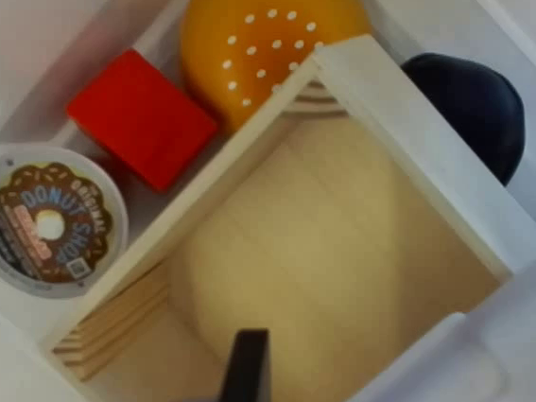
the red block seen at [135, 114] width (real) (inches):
1.5
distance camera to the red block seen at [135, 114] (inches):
8.8
